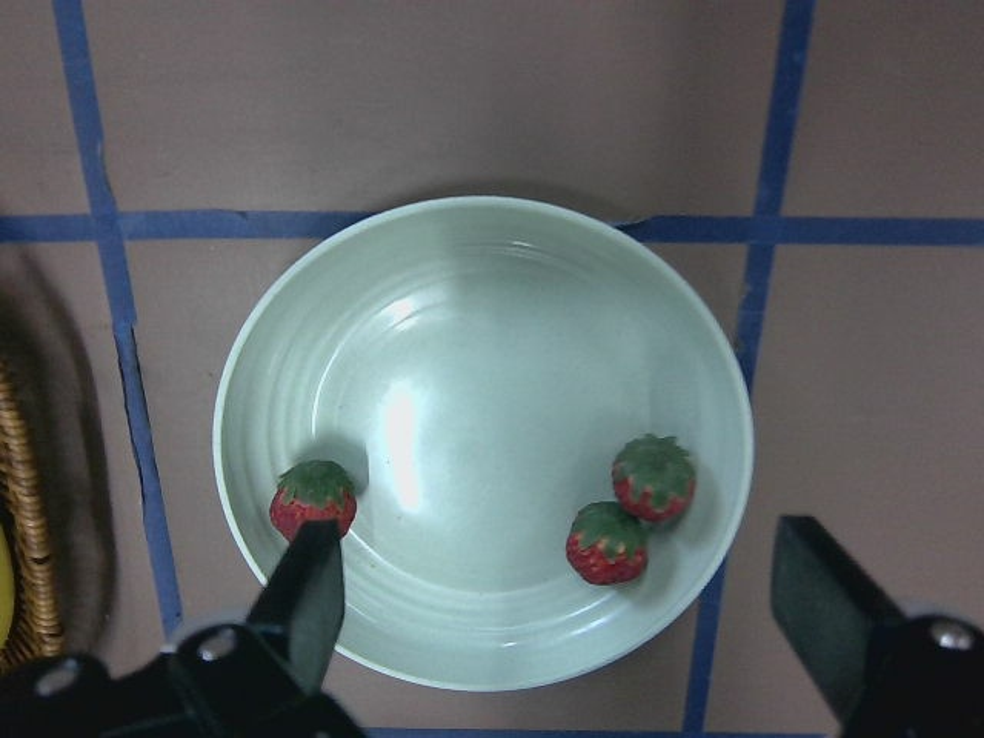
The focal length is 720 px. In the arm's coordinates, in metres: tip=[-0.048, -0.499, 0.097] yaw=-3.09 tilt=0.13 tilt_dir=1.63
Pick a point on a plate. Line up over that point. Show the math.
Plate: at (469, 349)
Where the gripper would land: (541, 370)
Error right in the picture ≈ -0.027 m
Error up in the picture ≈ 0.009 m
Picture right, in the arm's axes = (cos(yaw), sin(yaw)) = (cos(-3.09), sin(-3.09)) = (-0.999, -0.052)
Picture up, in the arm's axes = (-sin(yaw), cos(yaw)) = (0.052, -0.999)
Move = error right × picture right + error up × picture up = -0.027 × (-0.999, -0.052) + 0.009 × (0.052, -0.999) = (0.027, -0.008) m
New position = tip + move = (-0.048, -0.499) + (0.027, -0.008) = (-0.021, -0.507) m
Length of the move = √(0.027² + (-0.008)²) = 0.028 m
Lined up already (within 0.02 m)? 0.028 ≥ 0.02, so no
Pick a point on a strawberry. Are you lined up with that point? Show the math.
Strawberry: at (606, 538)
Where the gripper would land: (541, 370)
Error right in the picture ≈ 0.023 m
Error up in the picture ≈ -0.059 m
Picture right, in the arm's axes = (cos(yaw), sin(yaw)) = (cos(-3.09), sin(-3.09)) = (-0.999, -0.052)
Picture up, in the arm's axes = (-sin(yaw), cos(yaw)) = (0.052, -0.999)
Move = error right × picture right + error up × picture up = 0.023 × (-0.999, -0.052) + (-0.059) × (0.052, -0.999) = (-0.026, 0.058) m
New position = tip + move = (-0.048, -0.499) + (-0.026, 0.058) = (-0.074, -0.441) m
Length of the move = √((-0.026)² + 0.058²) = 0.064 m
Lined up (within 0.02 m)? 0.064 ≥ 0.02, so no
